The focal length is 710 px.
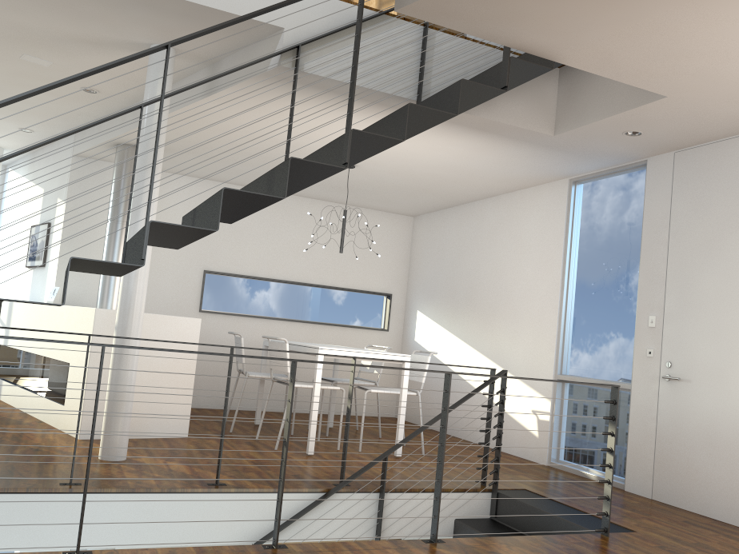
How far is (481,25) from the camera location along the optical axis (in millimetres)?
3058

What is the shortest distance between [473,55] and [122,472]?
307 cm

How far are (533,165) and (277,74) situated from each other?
2.27 m

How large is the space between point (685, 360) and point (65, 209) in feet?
17.1

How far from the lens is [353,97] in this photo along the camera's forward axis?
9.57ft

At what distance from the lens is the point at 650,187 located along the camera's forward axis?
4.67 metres

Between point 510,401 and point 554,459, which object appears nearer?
point 554,459

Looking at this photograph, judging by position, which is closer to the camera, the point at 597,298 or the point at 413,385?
the point at 597,298

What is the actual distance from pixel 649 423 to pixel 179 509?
2861mm

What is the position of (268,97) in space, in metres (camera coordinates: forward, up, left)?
(4.29, 1.08, 0.61)

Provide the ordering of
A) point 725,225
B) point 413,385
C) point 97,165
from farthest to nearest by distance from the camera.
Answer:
point 413,385 → point 97,165 → point 725,225

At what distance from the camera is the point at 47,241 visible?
6.66 meters

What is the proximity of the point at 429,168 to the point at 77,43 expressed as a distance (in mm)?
2632

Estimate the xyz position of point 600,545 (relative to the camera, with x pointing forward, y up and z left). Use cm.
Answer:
(312, -120, -103)

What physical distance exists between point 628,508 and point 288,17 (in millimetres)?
3305

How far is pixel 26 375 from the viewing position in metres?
5.64

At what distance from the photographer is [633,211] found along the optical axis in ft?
16.0

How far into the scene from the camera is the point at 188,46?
4168 mm

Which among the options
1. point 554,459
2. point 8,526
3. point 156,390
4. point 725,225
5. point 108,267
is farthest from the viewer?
point 554,459

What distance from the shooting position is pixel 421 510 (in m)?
3.99

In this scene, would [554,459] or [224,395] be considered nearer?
[554,459]

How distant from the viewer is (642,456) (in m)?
4.43

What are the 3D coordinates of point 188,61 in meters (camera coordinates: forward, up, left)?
(4.41, 1.33, 1.12)
